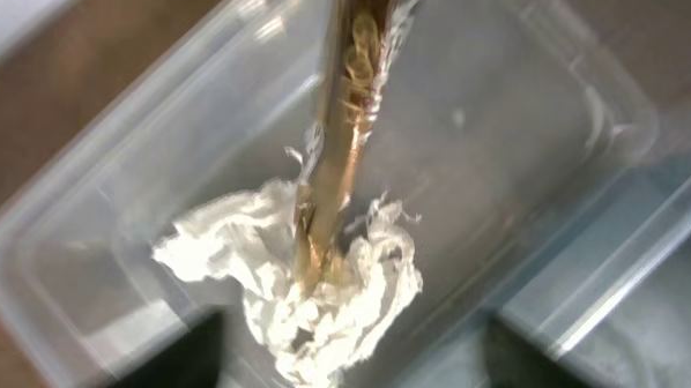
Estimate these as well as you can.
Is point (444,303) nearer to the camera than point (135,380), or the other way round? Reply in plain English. Of the two, point (135,380) and point (444,303), the one nearest the camera is point (135,380).
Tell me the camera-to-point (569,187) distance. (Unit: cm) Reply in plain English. Point (569,187) appears at a camera distance of 24.4 centimetres.
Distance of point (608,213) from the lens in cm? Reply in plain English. The range from the camera to point (608,213) is 24.3 centimetres.
